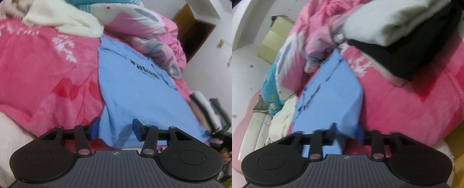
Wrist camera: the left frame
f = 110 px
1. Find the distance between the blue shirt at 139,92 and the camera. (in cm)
26.9 cm
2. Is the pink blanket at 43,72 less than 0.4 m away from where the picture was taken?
yes
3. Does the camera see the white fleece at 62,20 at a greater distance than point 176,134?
yes
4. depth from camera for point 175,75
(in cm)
75.1 cm
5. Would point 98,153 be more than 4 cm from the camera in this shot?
yes
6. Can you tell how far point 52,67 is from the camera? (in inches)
6.4 in
